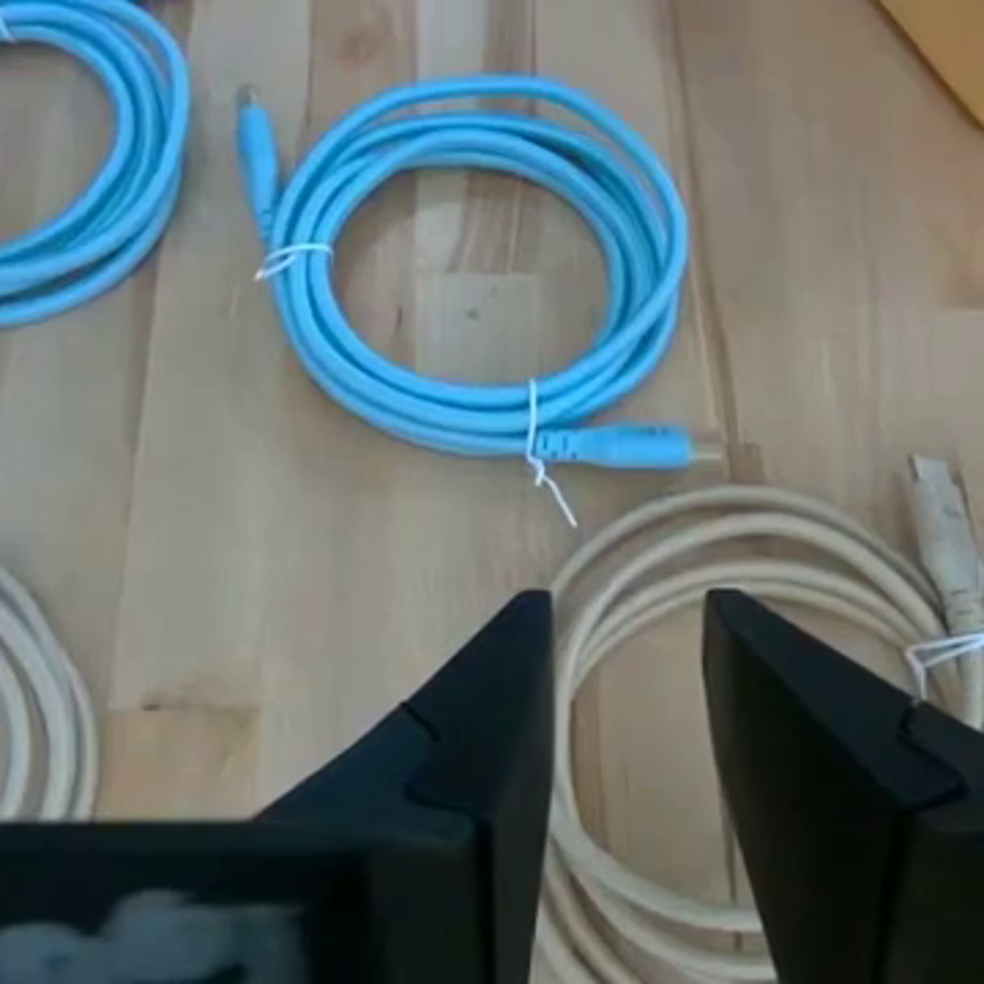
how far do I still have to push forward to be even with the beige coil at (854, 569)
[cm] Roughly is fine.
15 cm
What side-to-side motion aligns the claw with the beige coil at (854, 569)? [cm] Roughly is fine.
8 cm to the right
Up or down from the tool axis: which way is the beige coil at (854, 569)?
down
